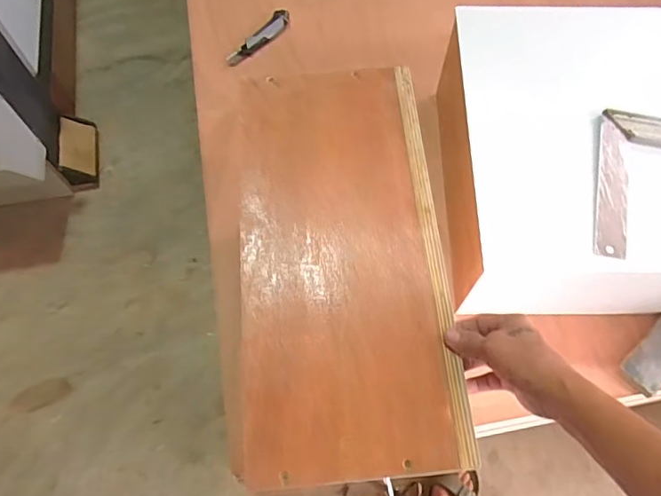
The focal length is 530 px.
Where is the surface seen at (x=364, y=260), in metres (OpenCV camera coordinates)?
(0.037, 0.014, 0.572)

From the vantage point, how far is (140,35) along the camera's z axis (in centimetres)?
173.6

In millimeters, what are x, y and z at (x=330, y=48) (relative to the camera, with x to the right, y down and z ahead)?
(2, -436, 1163)

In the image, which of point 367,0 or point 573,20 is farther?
point 367,0

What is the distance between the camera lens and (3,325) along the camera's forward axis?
4.518ft

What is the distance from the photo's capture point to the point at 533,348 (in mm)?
468

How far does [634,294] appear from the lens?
0.769 metres

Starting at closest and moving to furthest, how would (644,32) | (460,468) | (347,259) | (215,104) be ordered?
1. (460,468)
2. (347,259)
3. (644,32)
4. (215,104)

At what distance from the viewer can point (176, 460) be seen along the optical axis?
125.7cm

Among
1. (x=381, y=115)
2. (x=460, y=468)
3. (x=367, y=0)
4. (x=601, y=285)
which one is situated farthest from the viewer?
(x=367, y=0)

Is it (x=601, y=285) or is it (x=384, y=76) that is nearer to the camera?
(x=384, y=76)

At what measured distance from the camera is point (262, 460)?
0.491m

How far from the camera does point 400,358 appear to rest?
1.731 ft

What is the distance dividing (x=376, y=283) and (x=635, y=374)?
1.834 ft

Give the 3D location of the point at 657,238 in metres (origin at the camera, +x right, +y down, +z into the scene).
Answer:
(0.459, -0.014, 0.731)

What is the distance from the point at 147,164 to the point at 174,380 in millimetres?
612

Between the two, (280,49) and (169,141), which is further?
(169,141)

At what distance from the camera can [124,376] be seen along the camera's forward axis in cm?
135.4

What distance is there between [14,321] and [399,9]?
1230 millimetres

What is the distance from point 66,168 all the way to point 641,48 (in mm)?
1347

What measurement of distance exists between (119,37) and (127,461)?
1.283 m

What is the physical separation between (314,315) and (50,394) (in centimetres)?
108.0

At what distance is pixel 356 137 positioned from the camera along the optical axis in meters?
0.642
